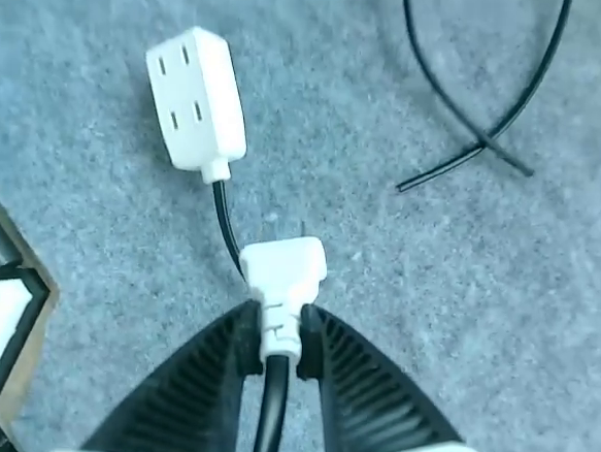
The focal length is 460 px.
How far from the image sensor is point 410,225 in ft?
0.689

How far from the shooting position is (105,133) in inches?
8.07

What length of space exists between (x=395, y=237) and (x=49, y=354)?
0.158 m

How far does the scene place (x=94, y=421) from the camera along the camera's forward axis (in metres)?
0.204

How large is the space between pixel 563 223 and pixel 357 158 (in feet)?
0.329

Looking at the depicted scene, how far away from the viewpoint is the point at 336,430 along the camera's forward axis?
85mm

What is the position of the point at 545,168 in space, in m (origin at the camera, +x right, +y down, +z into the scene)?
(0.113, -0.026, 0.212)

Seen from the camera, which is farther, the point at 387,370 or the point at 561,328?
the point at 561,328

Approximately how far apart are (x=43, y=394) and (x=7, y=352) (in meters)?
0.023

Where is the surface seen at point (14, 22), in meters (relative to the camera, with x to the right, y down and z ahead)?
(-0.122, -0.087, 0.203)

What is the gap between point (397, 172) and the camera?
210mm

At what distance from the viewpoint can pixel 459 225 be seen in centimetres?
21.1

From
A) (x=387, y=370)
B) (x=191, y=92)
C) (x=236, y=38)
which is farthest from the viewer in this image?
(x=236, y=38)

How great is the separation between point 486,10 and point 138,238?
0.611ft

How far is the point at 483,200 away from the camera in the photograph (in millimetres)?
211

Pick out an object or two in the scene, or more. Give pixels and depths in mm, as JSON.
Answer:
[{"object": "white plug", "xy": [282, 275], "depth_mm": 131}, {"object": "socket block", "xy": [194, 99], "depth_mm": 186}]

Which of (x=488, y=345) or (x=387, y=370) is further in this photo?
(x=488, y=345)

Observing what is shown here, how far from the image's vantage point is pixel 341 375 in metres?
0.099
